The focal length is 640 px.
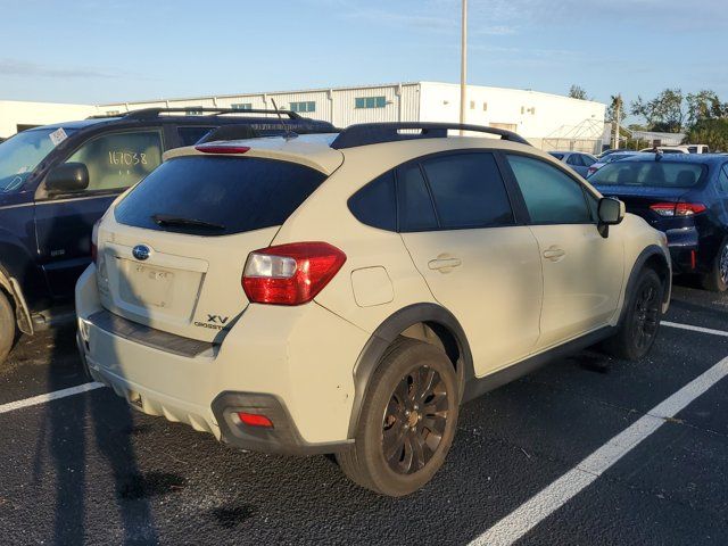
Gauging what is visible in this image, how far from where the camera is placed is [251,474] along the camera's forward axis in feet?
10.9

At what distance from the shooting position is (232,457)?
3.50m

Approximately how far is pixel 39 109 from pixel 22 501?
161ft

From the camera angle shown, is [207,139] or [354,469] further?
[207,139]

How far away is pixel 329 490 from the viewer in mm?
3178

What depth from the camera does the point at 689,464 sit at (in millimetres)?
3441

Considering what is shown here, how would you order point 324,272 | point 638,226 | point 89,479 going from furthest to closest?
point 638,226 → point 89,479 → point 324,272

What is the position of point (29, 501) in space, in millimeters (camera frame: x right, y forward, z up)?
(-1585, 3031, -1079)

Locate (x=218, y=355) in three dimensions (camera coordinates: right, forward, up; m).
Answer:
(-0.60, 2.66, -0.34)

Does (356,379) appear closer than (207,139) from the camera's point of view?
Yes

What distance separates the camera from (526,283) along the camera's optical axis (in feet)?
12.0

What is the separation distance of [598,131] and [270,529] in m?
65.3

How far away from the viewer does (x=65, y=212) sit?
194 inches

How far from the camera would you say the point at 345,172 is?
2.95 m

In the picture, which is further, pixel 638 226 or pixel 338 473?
pixel 638 226

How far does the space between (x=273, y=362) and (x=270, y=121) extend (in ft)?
15.1

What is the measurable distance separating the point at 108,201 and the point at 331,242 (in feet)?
10.3

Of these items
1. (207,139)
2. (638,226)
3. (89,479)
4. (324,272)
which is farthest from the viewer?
(638,226)

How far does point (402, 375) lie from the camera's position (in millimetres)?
2906

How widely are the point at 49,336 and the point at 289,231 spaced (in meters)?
3.93

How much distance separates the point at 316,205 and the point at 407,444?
4.05ft

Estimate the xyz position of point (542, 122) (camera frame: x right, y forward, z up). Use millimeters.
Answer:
(14857, 53469, 12578)

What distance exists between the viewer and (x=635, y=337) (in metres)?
4.99
